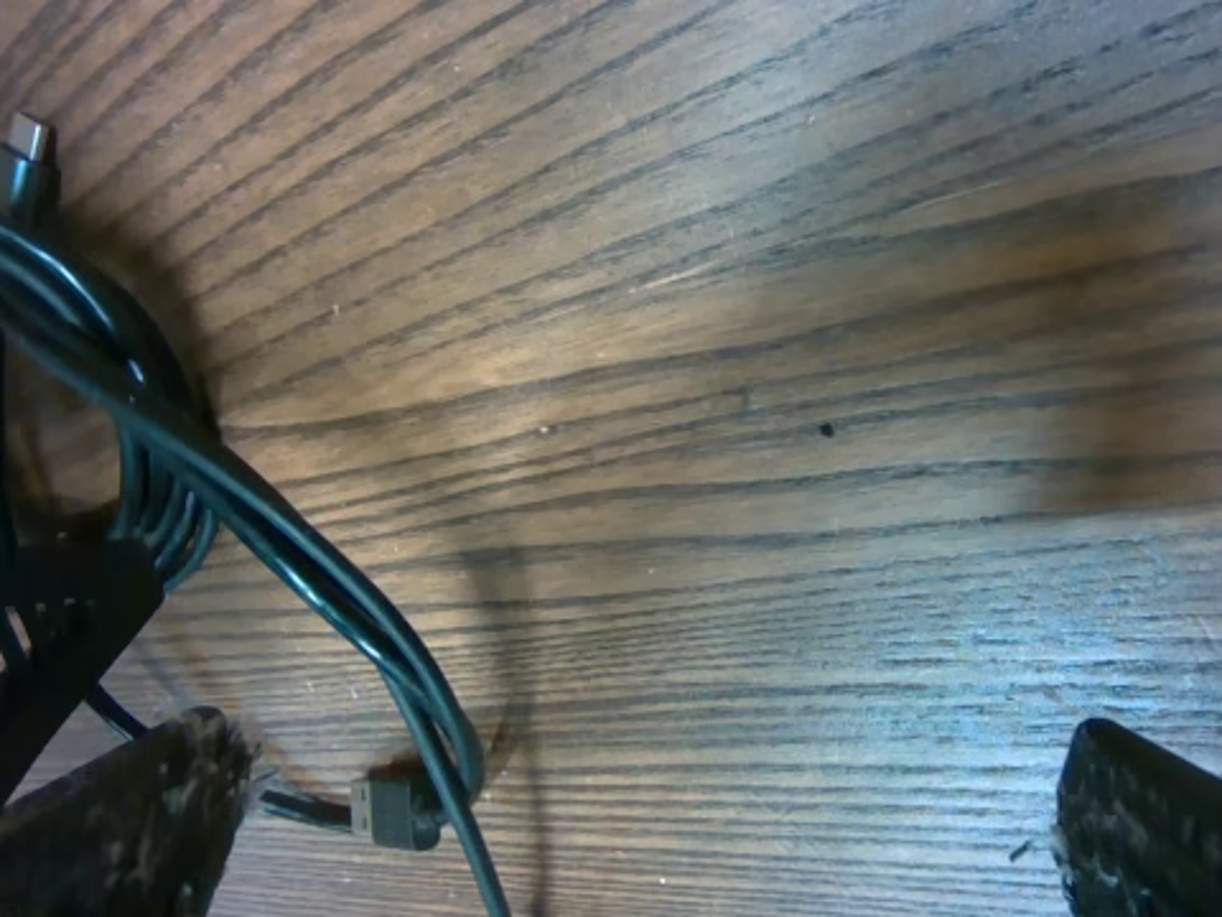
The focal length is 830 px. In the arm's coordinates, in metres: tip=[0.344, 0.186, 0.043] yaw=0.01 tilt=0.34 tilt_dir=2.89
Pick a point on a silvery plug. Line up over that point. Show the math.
Silvery plug: at (26, 138)
Spot straight below the gripper: (761, 566)
Offset right in the image ≈ -0.154 m
Offset up in the image ≈ 0.070 m
Image right, in the arm's axes = (cos(yaw), sin(yaw)) = (cos(0.01), sin(0.01)) = (1.000, 0.010)
Image up, in the arm's axes = (-sin(yaw), cos(yaw)) = (-0.010, 1.000)
Move = offset right × image right + offset up × image up = -0.154 × (1.000, 0.010) + 0.070 × (-0.010, 1.000) = (-0.155, 0.068) m
New position = tip + move = (0.344, 0.186) + (-0.155, 0.068) = (0.189, 0.254) m
Distance to move = √((-0.155)² + 0.068²) = 0.169 m
Lined up already (within 0.02 m)? 0.169 ≥ 0.02, so no
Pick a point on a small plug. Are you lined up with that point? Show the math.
Small plug: at (395, 813)
Spot straight below the gripper: (761, 566)
Offset right in the image ≈ -0.079 m
Offset up in the image ≈ -0.071 m
Image right, in the arm's axes = (cos(yaw), sin(yaw)) = (cos(0.01), sin(0.01)) = (1.000, 0.010)
Image up, in the arm's axes = (-sin(yaw), cos(yaw)) = (-0.010, 1.000)
Move = offset right × image right + offset up × image up = -0.079 × (1.000, 0.010) + (-0.071) × (-0.010, 1.000) = (-0.078, -0.072) m
New position = tip + move = (0.344, 0.186) + (-0.078, -0.072) = (0.266, 0.114) m
Distance to move = √((-0.078)² + (-0.072)²) = 0.106 m
Lined up (within 0.02 m)? 0.106 ≥ 0.02, so no
